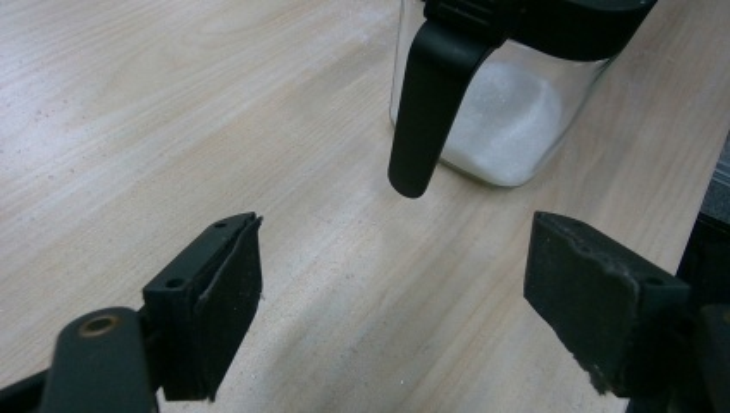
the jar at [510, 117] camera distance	131 mm
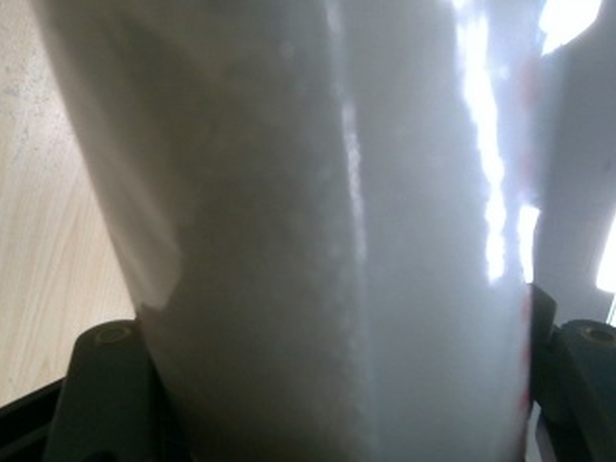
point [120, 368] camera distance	64 mm
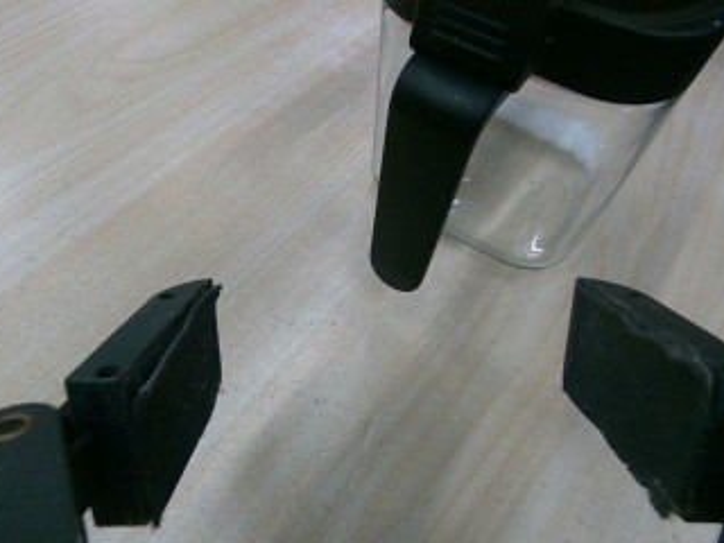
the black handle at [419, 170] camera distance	104 mm
